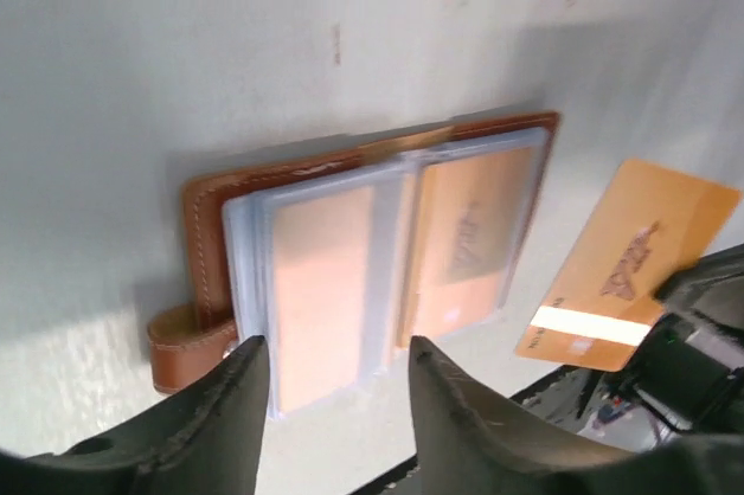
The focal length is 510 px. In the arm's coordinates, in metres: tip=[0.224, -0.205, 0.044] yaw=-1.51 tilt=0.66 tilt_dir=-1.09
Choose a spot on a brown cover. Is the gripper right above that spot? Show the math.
Brown cover: at (191, 332)
Where the gripper would land: (296, 307)
Error right in the image ≈ -0.033 m
Error up in the image ≈ 0.002 m
Image right, in the arm's axes = (cos(yaw), sin(yaw)) = (cos(-1.51), sin(-1.51)) = (0.061, -0.998)
Image up, in the arm's axes = (-sin(yaw), cos(yaw)) = (0.998, 0.061)
Move = error right · image right + error up · image up = -0.033 · (0.061, -0.998) + 0.002 · (0.998, 0.061) = (0.000, 0.033) m
New position = tip + move = (0.224, -0.205) + (0.000, 0.033) = (0.224, -0.172) m
Distance to move = √(0.000² + 0.033²) = 0.033 m
Lined up (within 0.02 m)? 0.033 ≥ 0.02, so no
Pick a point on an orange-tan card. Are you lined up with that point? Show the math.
Orange-tan card: at (662, 212)
Where the gripper would land: (296, 307)
Error right in the image ≈ 0.125 m
Error up in the image ≈ 0.015 m
Image right, in the arm's axes = (cos(yaw), sin(yaw)) = (cos(-1.51), sin(-1.51)) = (0.061, -0.998)
Image up, in the arm's axes = (-sin(yaw), cos(yaw)) = (0.998, 0.061)
Move = error right · image right + error up · image up = 0.125 · (0.061, -0.998) + 0.015 · (0.998, 0.061) = (0.023, -0.124) m
New position = tip + move = (0.224, -0.205) + (0.023, -0.124) = (0.247, -0.329) m
Distance to move = √(0.023² + (-0.124)²) = 0.126 m
Lined up (within 0.02 m)? 0.126 ≥ 0.02, so no
